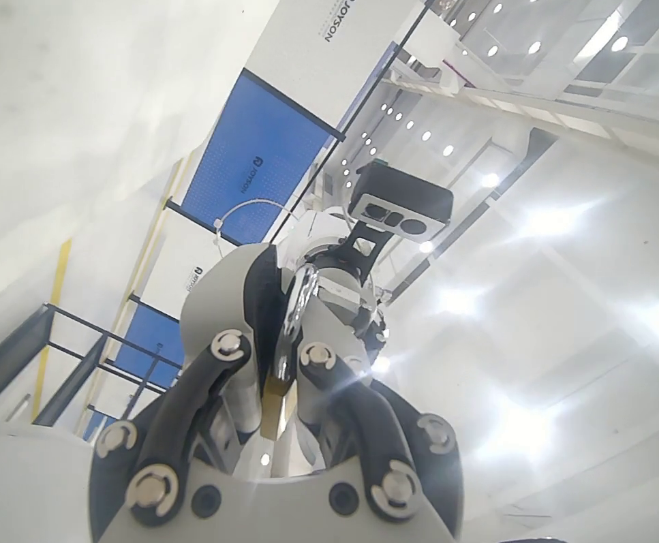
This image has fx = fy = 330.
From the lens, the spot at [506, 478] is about 185.2 in away.
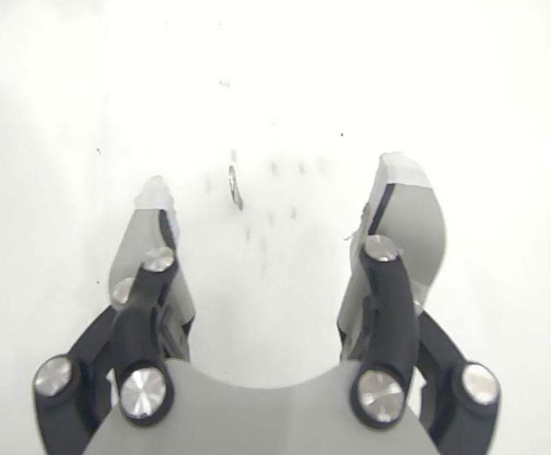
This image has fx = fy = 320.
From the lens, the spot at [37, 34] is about 7.3 in away.
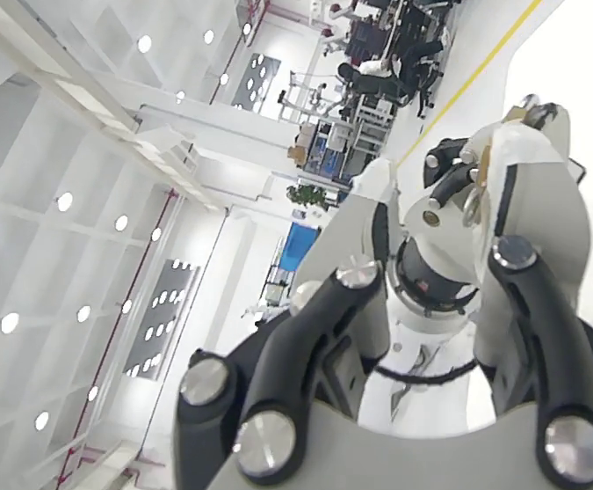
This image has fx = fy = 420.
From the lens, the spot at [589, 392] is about 2.3 in away.
